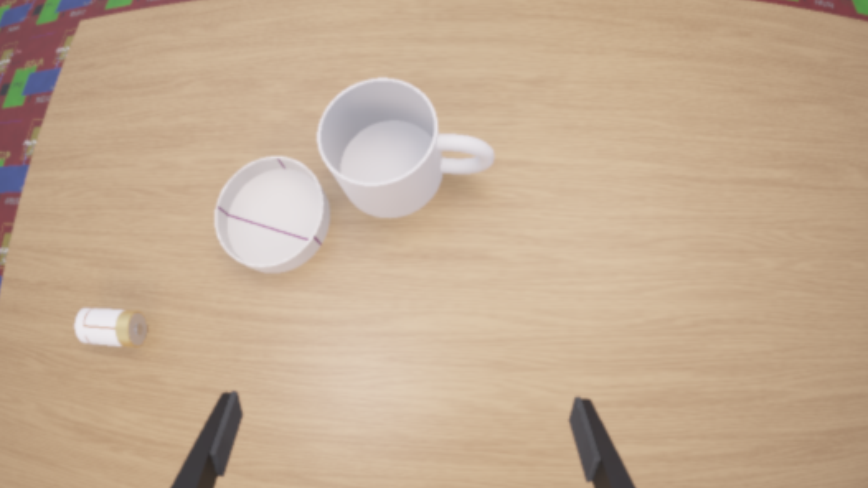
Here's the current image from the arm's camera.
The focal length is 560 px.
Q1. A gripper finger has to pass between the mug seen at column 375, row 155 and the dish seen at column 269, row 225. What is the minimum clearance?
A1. 0.5 in

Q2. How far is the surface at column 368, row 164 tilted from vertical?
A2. 90 degrees

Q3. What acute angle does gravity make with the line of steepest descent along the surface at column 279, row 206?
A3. 90 degrees

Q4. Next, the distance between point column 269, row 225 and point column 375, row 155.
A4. 3.4 in

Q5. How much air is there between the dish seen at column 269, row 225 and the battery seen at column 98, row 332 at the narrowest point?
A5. 3.2 in

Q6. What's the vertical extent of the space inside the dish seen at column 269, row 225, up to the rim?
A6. 0.7 in

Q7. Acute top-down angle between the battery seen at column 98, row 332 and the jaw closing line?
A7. 0 degrees

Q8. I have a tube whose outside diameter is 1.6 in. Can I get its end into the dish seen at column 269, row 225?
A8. yes

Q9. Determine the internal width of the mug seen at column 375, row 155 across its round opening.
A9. 2.7 in

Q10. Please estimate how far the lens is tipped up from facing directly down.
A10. 17 degrees

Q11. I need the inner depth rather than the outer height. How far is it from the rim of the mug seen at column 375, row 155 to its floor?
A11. 2.0 in

